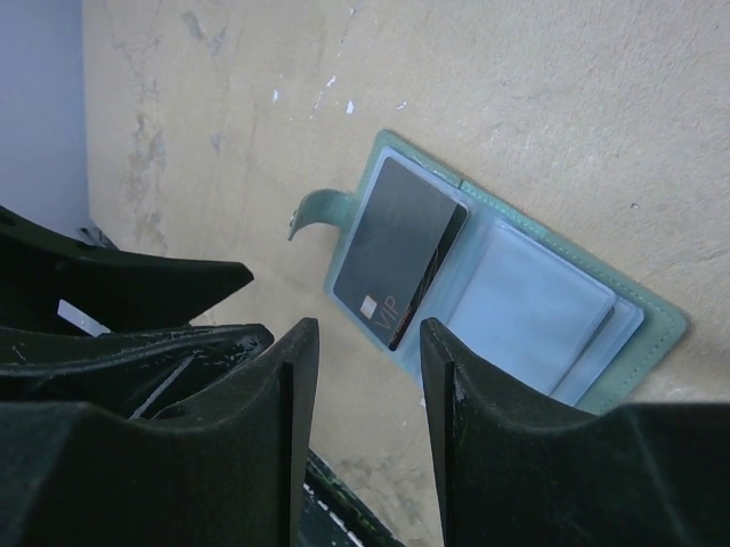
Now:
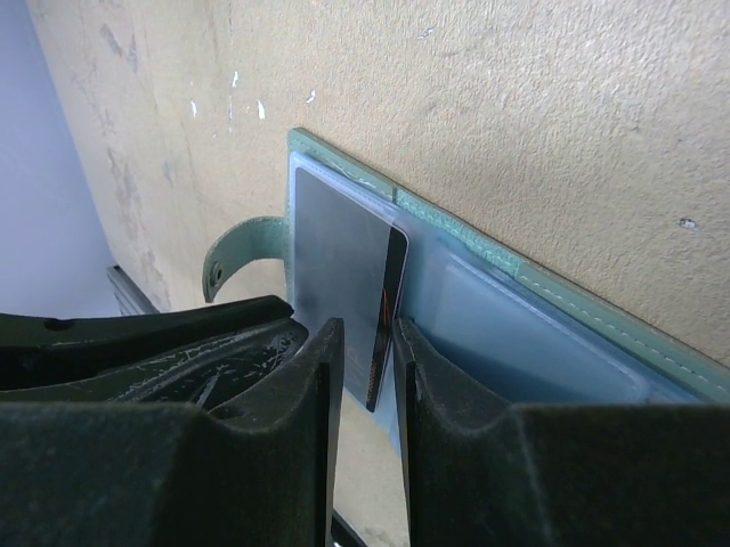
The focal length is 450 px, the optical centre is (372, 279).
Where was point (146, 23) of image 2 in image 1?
[246, 22]
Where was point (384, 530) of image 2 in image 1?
[364, 457]
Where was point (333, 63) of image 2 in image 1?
[428, 87]
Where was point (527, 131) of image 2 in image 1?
[556, 149]
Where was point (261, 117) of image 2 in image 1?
[348, 112]
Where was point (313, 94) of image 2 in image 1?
[404, 103]
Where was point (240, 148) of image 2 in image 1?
[316, 132]
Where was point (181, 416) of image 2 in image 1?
on the gripper
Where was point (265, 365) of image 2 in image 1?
moved
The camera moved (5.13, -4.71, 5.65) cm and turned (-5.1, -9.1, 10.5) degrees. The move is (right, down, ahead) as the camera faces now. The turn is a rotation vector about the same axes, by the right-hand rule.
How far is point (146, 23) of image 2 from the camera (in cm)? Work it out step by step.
Same point in image 1: (246, 22)
Lens distortion: small
Without the rotation = (246, 22) rotated by (5.1, 9.1, -10.5) degrees = (267, 0)
Shift in x = 267 − 146 = 121 px
Pixels from centre = 267 − 372 = -105 px
Depth = (focal length × move right − pixels from centre × move ahead) ÷ shift = (450 × 5.13 − (-105) × 5.65) ÷ 121 = (2308.5 − (-593.25)) ÷ 121 = 2901.75 ÷ 121 = 24.0 cm
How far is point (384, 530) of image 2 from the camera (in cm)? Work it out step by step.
Same point in image 1: (364, 457)
Lens distortion: small
Without the rotation = (364, 457) rotated by (5.1, 9.1, -10.5) degrees = (463, 407)
Shift in y = 407 − 530 = -123 px
Pixels from centre = 407 − 279 = 128 px
Depth = (focal length × move down − pixels from centre × move ahead) ÷ shift = (450 × (-4.71) − 128 × 5.65) ÷ (-123) = (-2119.5 − 723.2) ÷ (-123) = -2842.7 ÷ (-123) = 23.1 cm
